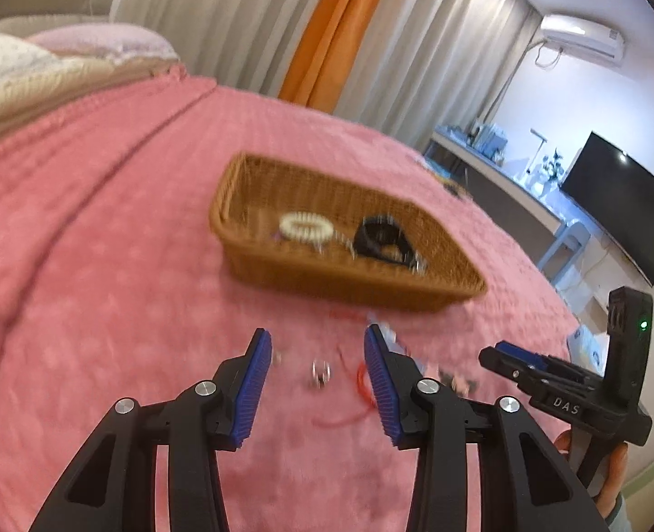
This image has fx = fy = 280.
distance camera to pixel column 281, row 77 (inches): 61.6
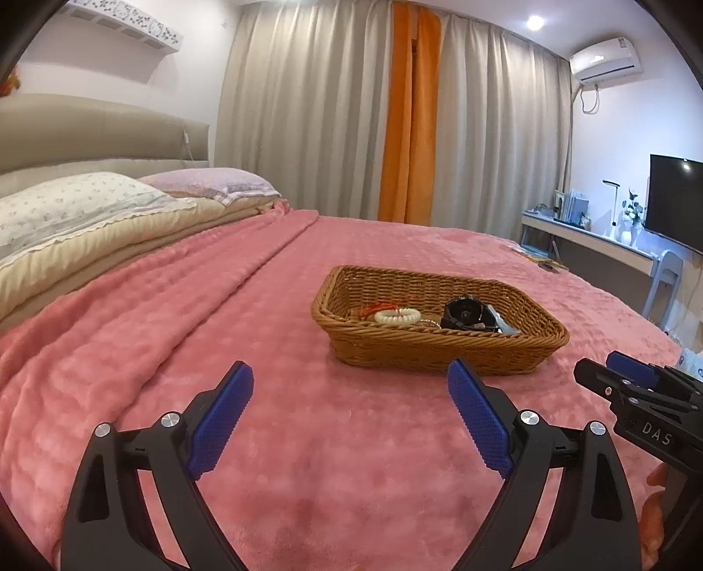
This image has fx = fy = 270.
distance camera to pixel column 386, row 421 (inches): 8.0
